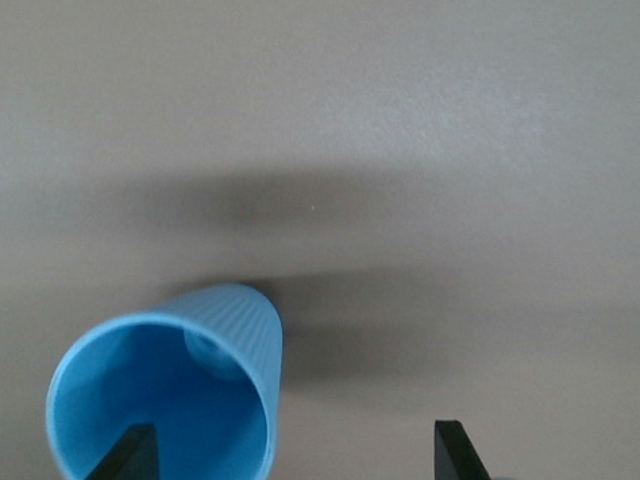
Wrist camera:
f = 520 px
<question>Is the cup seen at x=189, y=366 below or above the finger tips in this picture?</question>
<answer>In the picture, the cup seen at x=189, y=366 is above the finger tips.</answer>
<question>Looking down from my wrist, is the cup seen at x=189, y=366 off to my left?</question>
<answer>Yes.</answer>
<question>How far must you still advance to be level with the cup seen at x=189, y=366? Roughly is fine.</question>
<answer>That'd be 5 in.</answer>
